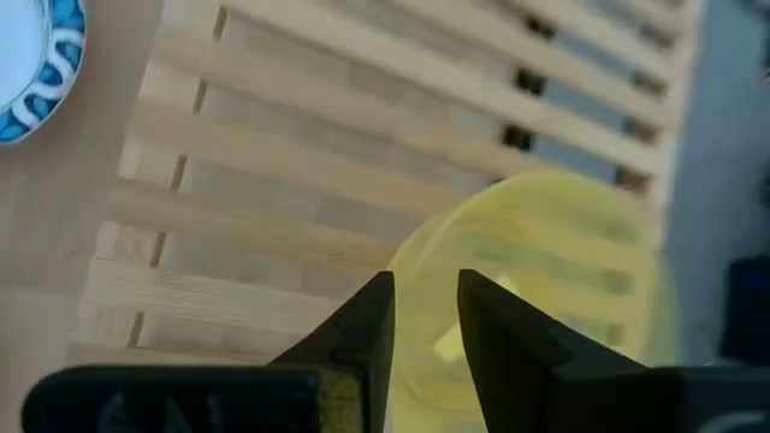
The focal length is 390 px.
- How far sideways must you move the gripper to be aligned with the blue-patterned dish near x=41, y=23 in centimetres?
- 22.8 cm to the left
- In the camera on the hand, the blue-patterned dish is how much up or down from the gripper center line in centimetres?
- 8.6 cm up
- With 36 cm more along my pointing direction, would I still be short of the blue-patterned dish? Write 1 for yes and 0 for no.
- 0
